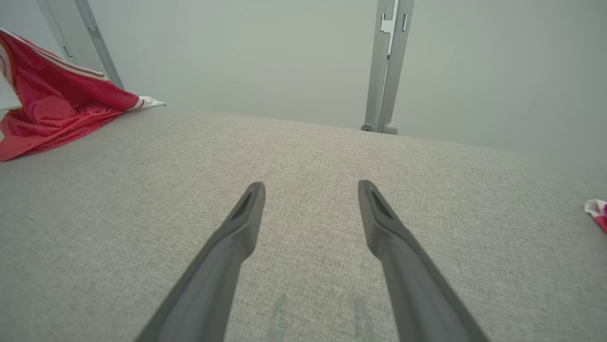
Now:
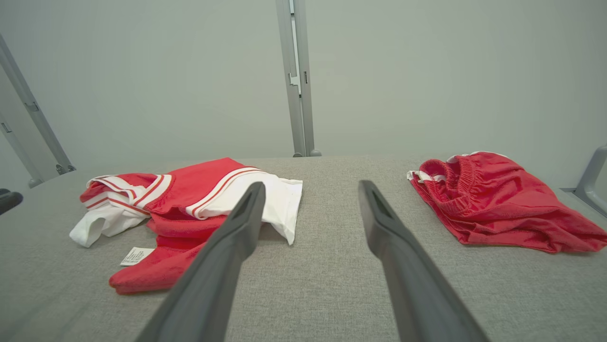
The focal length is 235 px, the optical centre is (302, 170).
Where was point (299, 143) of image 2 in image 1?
[374, 112]
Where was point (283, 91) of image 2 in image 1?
[370, 39]
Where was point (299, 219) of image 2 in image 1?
hidden
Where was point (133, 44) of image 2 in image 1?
out of view
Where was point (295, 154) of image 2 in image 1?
[364, 125]
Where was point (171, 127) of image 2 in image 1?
[228, 71]
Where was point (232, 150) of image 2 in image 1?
[291, 108]
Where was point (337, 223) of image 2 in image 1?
[479, 284]
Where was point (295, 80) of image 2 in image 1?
[389, 25]
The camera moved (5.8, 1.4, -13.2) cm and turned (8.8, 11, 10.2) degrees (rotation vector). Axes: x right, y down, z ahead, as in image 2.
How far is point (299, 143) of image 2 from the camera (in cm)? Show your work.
In image 1: (374, 112)
Lens distortion: small
Corrected for the turn = (374, 112) rotated by (-8.8, -11, -10.2) degrees = (318, 143)
Parallax in x = 318 - 299 = 19 px
Pixels from centre = 318 - 302 = 16 px
Depth = (focal length * move right - pixels from centre * move ahead) / parallax = (235 * 5.8 - 16 * (-13.2)) / 19 = (1363 - (-211.2)) / 19 = 1574.2 / 19 = 82.9 cm
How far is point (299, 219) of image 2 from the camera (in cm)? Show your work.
In image 1: hidden, so can't triangulate
Depth by eye: about 30.6 cm
